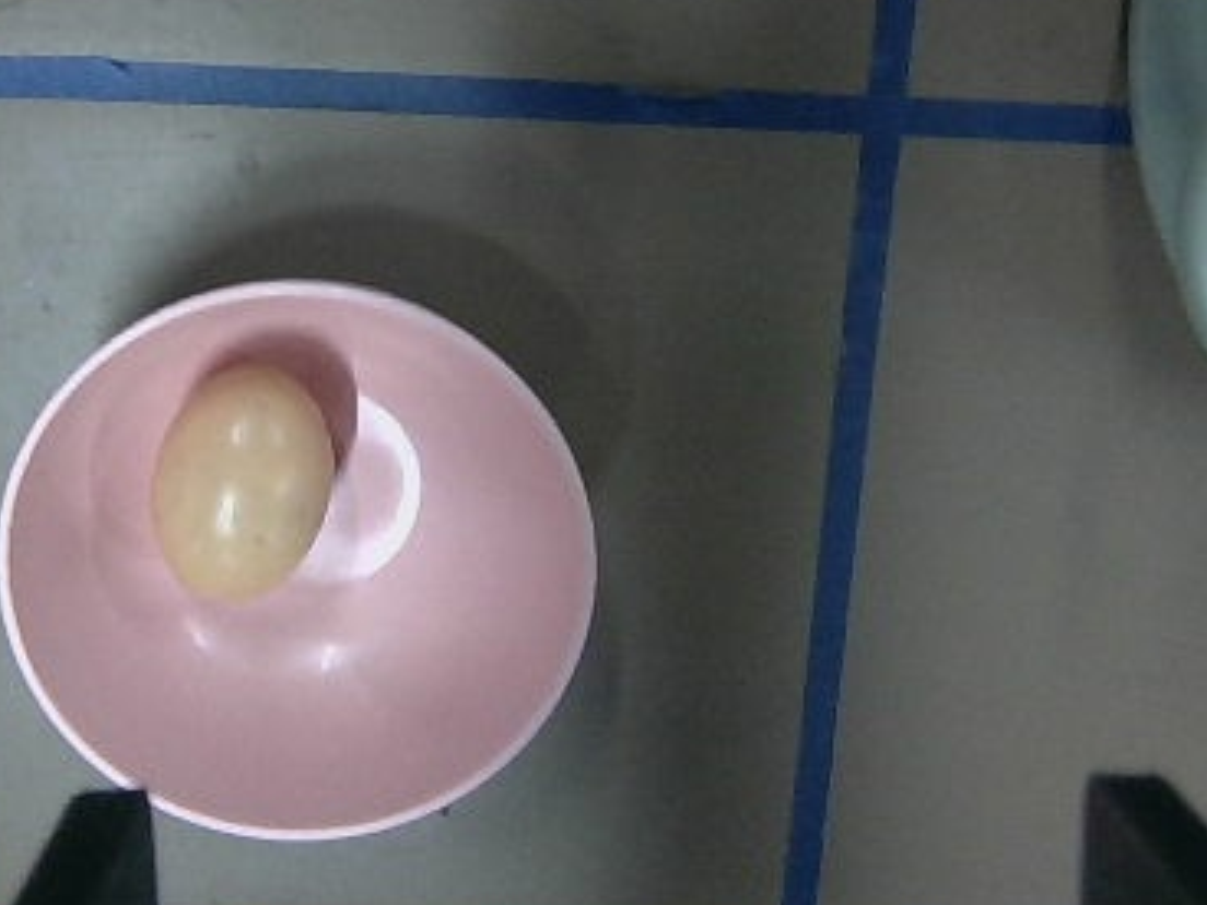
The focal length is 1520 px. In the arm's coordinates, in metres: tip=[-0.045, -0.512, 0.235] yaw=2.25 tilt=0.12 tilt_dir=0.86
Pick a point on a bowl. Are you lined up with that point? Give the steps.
Bowl: pixel (352, 700)
Spot straight below the gripper: (516, 294)
Offset right in the picture: about -0.042 m
Offset up in the picture: about -0.098 m
Picture right, in the arm's axes = (cos(yaw), sin(yaw)) = (cos(2.25), sin(2.25)) = (-0.628, 0.778)
Picture up, in the arm's axes = (-sin(yaw), cos(yaw)) = (-0.778, -0.628)
Move = offset right * picture right + offset up * picture up = -0.042 * (-0.628, 0.778) + (-0.098) * (-0.778, -0.628) = (0.103, 0.029) m
Target = tip + move = (-0.045, -0.512) + (0.103, 0.029) = (0.058, -0.483) m
Distance to move = sqrt(0.103^2 + 0.029^2) = 0.107 m
Lined up (within 0.02 m)? 0.107 >= 0.02, so no
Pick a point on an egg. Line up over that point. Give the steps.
Egg: pixel (241, 480)
Spot straight below the gripper: (516, 294)
Offset right in the picture: about -0.065 m
Offset up in the picture: about -0.033 m
Picture right, in the arm's axes = (cos(yaw), sin(yaw)) = (cos(2.25), sin(2.25)) = (-0.628, 0.778)
Picture up, in the arm's axes = (-sin(yaw), cos(yaw)) = (-0.778, -0.628)
Move = offset right * picture right + offset up * picture up = -0.065 * (-0.628, 0.778) + (-0.033) * (-0.778, -0.628) = (0.066, -0.030) m
Target = tip + move = (-0.045, -0.512) + (0.066, -0.030) = (0.021, -0.542) m
Distance to move = sqrt(0.066^2 + (-0.030)^2) = 0.072 m
Lined up to begin with (within 0.02 m)? 0.072 >= 0.02, so no
